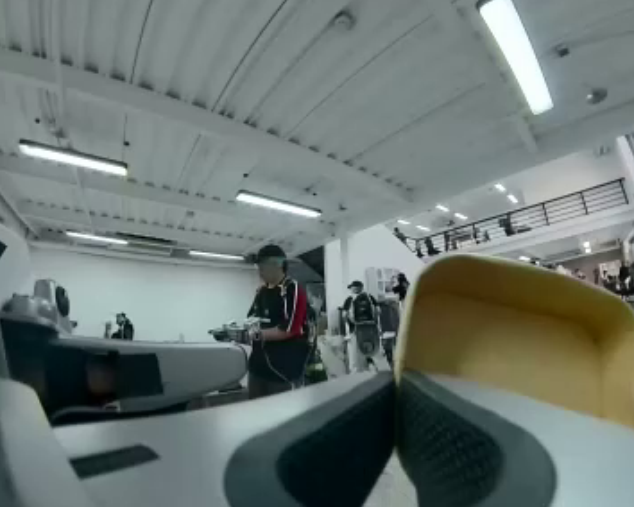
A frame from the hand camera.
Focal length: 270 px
**Checking: how far is the surface at [299, 160] from the surface at [214, 149]? Round it.**
92 centimeters.

**Give the depth of the surface at [299, 160] relative to the camera. Round it.**
276 centimeters.

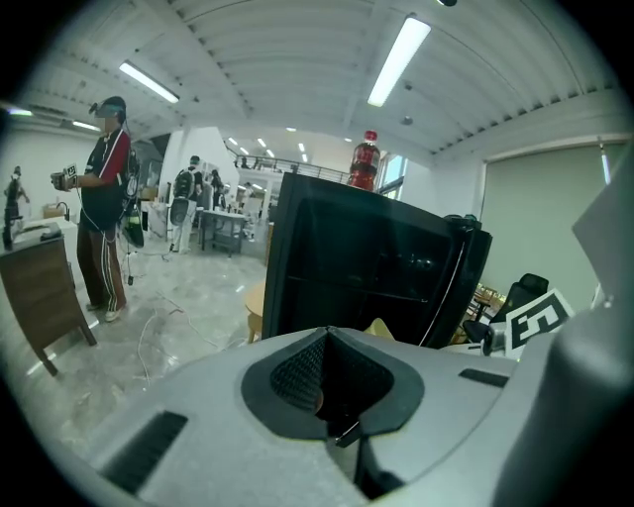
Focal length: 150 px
**Checking: how far is the surface at [448, 318] from the surface at [364, 150]? Round it.**
41 centimeters.

**Give the depth of the surface at [364, 150] relative to the camera. Round it.**
26 centimeters.

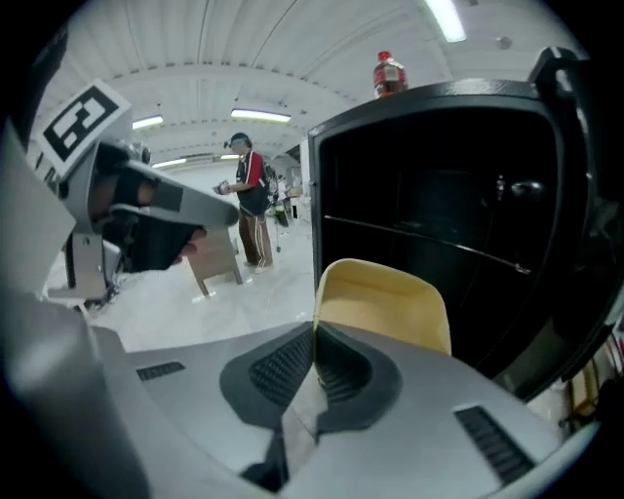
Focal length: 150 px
**Checking: how far is the surface at [283, 287] from the surface at [206, 338]? Round it.**
82 centimeters.

**Give the depth of the surface at [256, 272] relative to the camera. Round it.**
171 centimeters.

